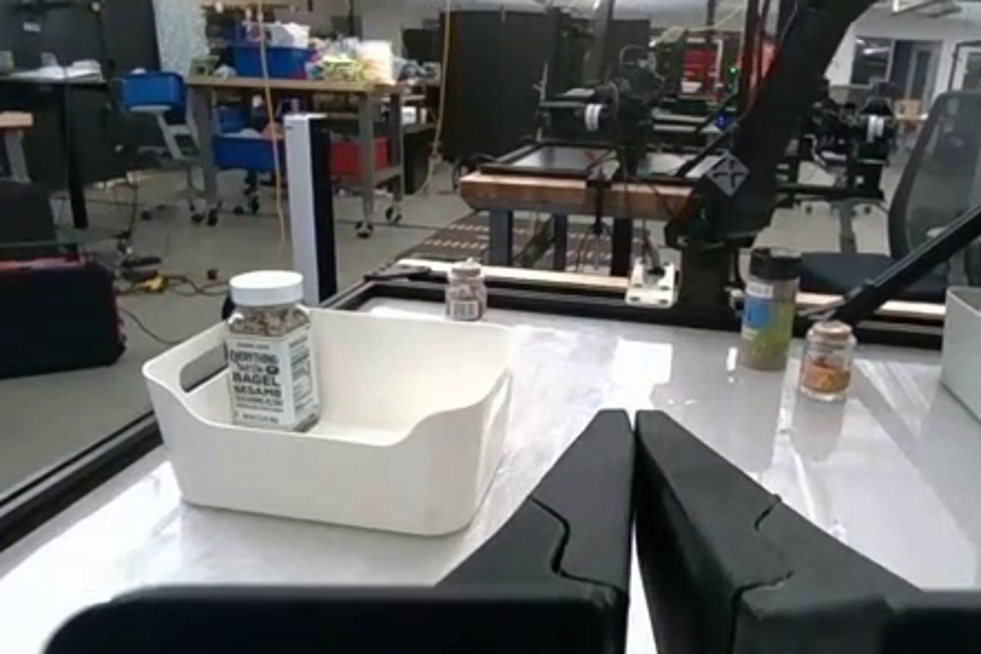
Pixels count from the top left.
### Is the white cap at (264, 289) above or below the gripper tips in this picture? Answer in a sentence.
The white cap at (264, 289) appears above the gripper tips in the picture.

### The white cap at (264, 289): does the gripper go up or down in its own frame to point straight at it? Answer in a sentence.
For pointing at the white cap at (264, 289), the required vertical shift in the tool frame is down.

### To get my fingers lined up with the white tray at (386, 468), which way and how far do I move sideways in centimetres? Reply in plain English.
Roughly 10.6 cm to the left for the white tray at (386, 468).

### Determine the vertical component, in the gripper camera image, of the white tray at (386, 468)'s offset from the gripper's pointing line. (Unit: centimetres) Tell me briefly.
Around 14.1 cm down, I think.

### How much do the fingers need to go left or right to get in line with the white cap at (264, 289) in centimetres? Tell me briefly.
Close to 17.4 cm to the left.

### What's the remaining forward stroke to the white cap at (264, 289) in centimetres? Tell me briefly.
26.6 cm from the fingertips.

